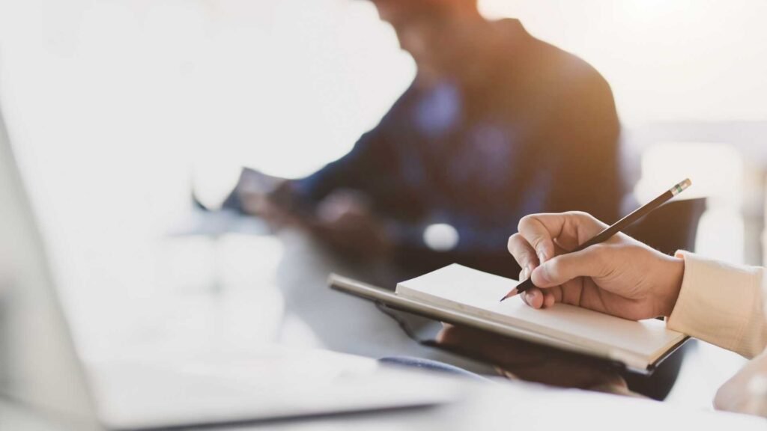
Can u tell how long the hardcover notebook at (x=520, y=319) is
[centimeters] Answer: 21.7 centimeters
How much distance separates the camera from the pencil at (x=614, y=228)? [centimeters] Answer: 47.2 centimeters
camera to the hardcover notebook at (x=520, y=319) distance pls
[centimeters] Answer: 43.0 centimeters
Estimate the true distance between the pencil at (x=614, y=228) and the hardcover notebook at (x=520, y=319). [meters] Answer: 0.098 meters
